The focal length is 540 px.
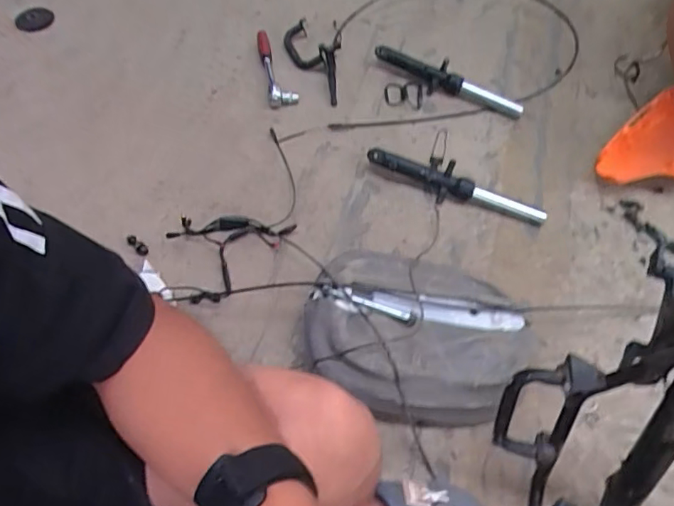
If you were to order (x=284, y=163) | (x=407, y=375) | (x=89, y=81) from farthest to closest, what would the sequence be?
(x=89, y=81)
(x=284, y=163)
(x=407, y=375)

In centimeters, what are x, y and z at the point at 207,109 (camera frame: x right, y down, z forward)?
(-25.7, -28.4, 107.6)

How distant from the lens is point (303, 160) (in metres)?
1.005

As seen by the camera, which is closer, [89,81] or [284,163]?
[284,163]

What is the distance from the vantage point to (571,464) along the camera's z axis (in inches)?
31.25

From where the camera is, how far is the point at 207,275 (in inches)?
35.55

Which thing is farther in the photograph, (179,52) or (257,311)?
(179,52)

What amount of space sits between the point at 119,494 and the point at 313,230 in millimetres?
600

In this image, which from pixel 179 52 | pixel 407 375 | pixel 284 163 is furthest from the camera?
pixel 179 52

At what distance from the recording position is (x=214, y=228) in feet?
3.082

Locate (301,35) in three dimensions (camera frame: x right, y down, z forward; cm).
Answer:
(-7.4, -44.9, 112.2)

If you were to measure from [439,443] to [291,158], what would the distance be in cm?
56.5

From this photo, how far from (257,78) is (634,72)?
82.4 centimetres

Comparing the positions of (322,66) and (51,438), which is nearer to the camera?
(51,438)

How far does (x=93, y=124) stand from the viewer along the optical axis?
3.538 feet

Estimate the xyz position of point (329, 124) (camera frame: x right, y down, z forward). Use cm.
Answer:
(-1.5, -25.5, 107.2)

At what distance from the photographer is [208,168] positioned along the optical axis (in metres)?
1.033

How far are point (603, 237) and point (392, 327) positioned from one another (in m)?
0.476

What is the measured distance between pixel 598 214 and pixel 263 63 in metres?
0.712

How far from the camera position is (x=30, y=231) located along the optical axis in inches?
11.79

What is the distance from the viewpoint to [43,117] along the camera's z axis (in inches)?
41.34

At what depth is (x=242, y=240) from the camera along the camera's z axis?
93.1cm

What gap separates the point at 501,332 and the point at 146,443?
60.8 cm
